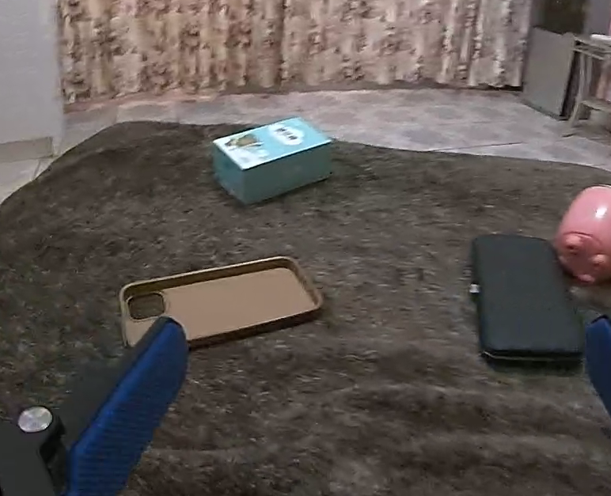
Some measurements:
[request] Can you tell how far the black flat case near (526,297) is from the camera? Write numbers in words.
[reply] thirty-six centimetres
[request] How far back from the lens is the pink mug near (603,245)? Write numbers in words.
[reply] thirty-seven centimetres
[request] I need to know: is the spot at (489,66) over 500 centimetres from the camera? Yes or no?
[reply] no
[request] Which object lies further away from the lens, the teal box near (271,159) or the spot at (452,123)?
[reply] the spot at (452,123)
[request] Tell me which of the spot at (194,67) and the brown phone case near (222,300) is more distant from the lens.
[reply] the spot at (194,67)
[request] Roughly how far is the teal box near (271,159) from the black flat case near (526,297) in the actual scene? Write numbers in words.
[reply] twenty-eight centimetres
[request] What's the camera-distance offset of the spot at (577,35) beyond the spot at (63,280)? Write numbers in words.
[reply] one hundred ninety-one centimetres
[request] Camera distance of the spot at (348,73)? Write numbers in words.
[reply] two hundred sixty-four centimetres
